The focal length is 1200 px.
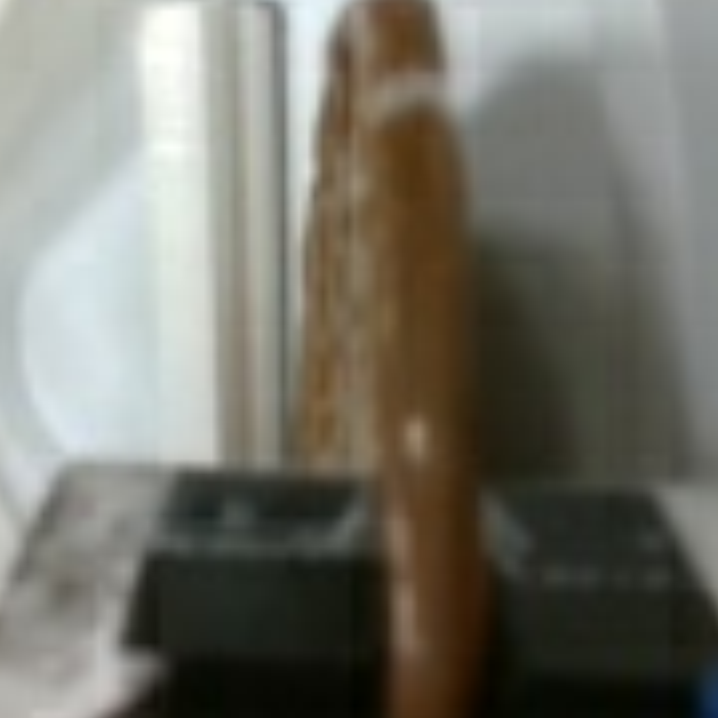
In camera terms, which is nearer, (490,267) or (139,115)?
(490,267)

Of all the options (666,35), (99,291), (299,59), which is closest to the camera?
(666,35)

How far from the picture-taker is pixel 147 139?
10.8 centimetres

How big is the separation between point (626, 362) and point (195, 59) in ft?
0.15

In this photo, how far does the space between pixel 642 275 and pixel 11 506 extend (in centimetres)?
10.2

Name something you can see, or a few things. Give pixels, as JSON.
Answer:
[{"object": "patty", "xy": [386, 339]}]

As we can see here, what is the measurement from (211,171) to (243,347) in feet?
0.05

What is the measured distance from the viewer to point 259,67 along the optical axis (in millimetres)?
103

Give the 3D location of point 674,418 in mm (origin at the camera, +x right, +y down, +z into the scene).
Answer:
(20, 4, 75)

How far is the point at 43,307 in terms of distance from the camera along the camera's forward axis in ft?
0.48

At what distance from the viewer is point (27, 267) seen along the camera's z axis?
0.474 feet

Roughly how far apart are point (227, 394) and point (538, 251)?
3.6 centimetres

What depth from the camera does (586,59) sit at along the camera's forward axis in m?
0.08

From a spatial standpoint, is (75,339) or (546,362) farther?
(75,339)

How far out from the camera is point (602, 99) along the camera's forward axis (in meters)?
0.08

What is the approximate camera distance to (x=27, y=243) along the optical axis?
141 millimetres

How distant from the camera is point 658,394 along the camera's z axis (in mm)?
76

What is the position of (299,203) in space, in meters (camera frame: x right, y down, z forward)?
(-0.005, -0.014, 0.106)
